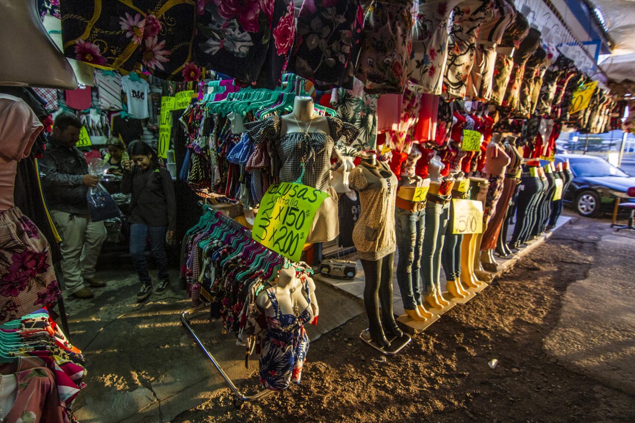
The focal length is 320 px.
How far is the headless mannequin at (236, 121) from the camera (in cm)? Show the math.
Edge pixels: (233, 111), (240, 134)
Actual size ~ 16.8 cm
Apparent size = sqrt((240 - 233)**2 + (134 - 111)**2) = 24 px
Depth = focal length * actual size / apparent size = 320 * 16.8 / 24 = 224.0 cm
